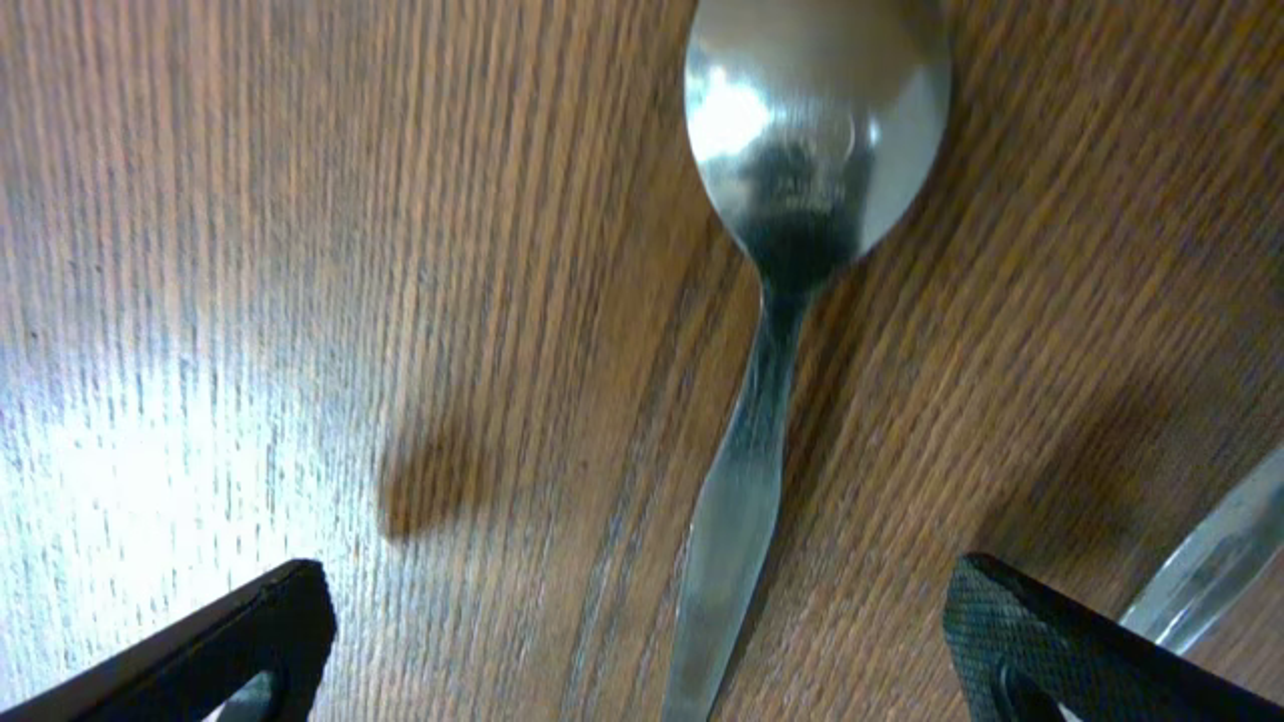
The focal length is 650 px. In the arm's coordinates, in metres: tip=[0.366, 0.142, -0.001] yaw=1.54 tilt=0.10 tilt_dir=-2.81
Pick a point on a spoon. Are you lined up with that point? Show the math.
Spoon: pixel (817, 73)
Going straight down, the gripper lands at: (639, 555)
Error right in the picture ≈ 0.019 m
Error up in the picture ≈ 0.070 m
Picture right, in the arm's axes = (cos(yaw), sin(yaw)) = (cos(1.54), sin(1.54)) = (0.031, 1.000)
Picture up, in the arm's axes = (-sin(yaw), cos(yaw)) = (-1.000, 0.031)
Move = error right · picture right + error up · picture up = 0.019 · (0.031, 1.000) + 0.070 · (-1.000, 0.031) = (-0.069, 0.021) m
New position = tip + move = (0.366, 0.142) + (-0.069, 0.021) = (0.297, 0.163) m
Distance to move = √((-0.069)² + 0.021²) = 0.072 m
Lined up (within 0.02 m)? 0.072 ≥ 0.02, so no
